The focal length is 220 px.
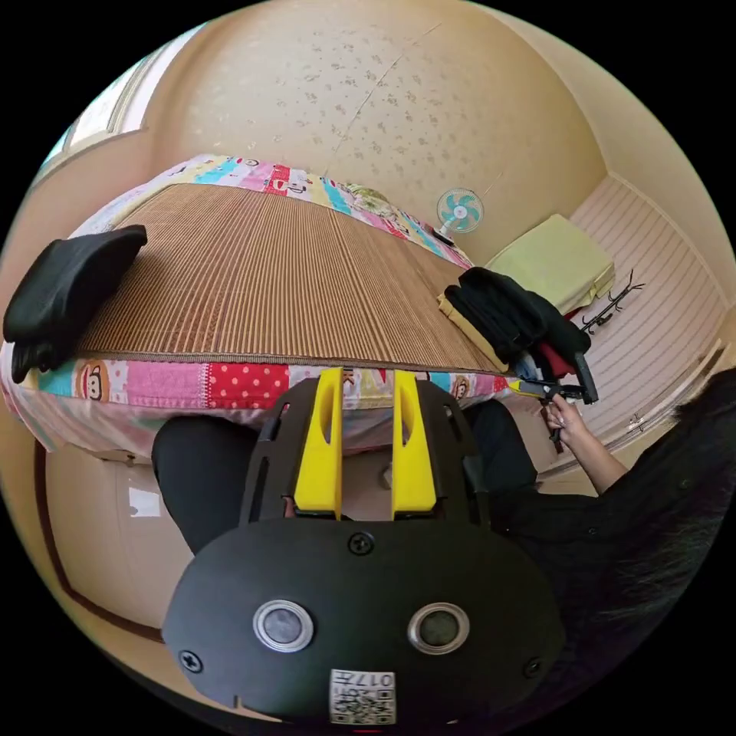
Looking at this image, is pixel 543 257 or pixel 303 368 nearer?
pixel 303 368

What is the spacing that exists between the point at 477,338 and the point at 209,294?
2.255ft

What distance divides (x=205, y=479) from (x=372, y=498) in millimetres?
764

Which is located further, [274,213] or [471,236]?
[471,236]

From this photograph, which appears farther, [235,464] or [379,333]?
[379,333]

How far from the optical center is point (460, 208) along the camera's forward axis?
1.28 metres

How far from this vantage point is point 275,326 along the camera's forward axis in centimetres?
31.4

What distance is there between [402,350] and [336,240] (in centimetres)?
45.5

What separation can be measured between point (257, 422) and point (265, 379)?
0.07 meters

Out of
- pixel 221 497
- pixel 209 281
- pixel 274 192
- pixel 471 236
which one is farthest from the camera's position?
pixel 471 236

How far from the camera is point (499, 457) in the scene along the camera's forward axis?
418mm

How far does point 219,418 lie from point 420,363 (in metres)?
0.37

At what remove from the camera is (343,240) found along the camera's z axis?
0.63 metres

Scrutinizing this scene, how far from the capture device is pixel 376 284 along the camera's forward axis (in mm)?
551

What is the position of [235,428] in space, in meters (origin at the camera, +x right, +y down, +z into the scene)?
(-0.192, 0.076, 0.263)

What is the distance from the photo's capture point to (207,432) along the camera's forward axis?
0.741ft

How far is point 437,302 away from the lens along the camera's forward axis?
0.69 meters

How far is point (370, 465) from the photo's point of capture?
89.7 cm

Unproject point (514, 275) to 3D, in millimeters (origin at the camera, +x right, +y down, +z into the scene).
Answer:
(1514, -1057, 1882)

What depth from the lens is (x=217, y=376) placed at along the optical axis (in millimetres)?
232

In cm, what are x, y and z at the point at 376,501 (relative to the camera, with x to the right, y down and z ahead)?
(1.5, 52.7, 81.7)

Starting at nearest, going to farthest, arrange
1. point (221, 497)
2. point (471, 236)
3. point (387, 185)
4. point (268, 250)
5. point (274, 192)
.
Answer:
point (221, 497) < point (268, 250) < point (274, 192) < point (387, 185) < point (471, 236)

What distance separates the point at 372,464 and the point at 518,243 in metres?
2.64
